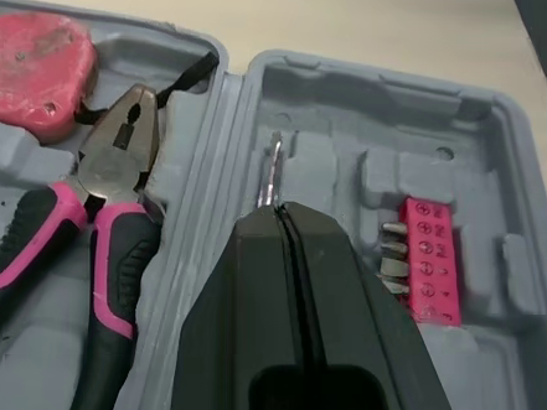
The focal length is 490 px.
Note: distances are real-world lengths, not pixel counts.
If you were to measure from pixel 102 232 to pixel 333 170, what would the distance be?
8.9 cm

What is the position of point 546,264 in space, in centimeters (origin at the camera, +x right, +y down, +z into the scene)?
(9.6, 2.1, 17.9)

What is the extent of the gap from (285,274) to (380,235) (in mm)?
117

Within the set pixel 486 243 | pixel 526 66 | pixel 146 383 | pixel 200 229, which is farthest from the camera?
pixel 526 66

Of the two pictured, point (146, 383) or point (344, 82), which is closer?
point (146, 383)

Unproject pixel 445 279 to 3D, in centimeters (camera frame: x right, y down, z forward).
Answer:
(5.8, 2.5, 17.2)

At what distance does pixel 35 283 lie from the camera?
154 mm

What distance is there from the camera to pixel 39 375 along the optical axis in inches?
5.56

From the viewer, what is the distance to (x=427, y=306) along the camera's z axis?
16.5 cm

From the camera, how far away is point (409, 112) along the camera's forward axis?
0.22m

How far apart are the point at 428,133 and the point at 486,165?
0.03 meters

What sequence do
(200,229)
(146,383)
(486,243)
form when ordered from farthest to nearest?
(486,243), (200,229), (146,383)

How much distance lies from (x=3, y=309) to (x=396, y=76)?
176 millimetres

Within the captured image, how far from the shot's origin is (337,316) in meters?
0.07

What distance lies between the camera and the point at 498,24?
0.912 ft

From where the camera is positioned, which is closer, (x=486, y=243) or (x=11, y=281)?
(x=11, y=281)

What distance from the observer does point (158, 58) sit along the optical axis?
0.704 feet

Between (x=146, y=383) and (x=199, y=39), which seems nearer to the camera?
(x=146, y=383)

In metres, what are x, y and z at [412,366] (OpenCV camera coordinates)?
(0.017, 0.020, 0.063)

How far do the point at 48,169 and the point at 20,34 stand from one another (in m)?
0.07

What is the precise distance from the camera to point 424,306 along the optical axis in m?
0.17

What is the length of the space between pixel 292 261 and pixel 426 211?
0.399ft

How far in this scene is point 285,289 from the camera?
0.226ft
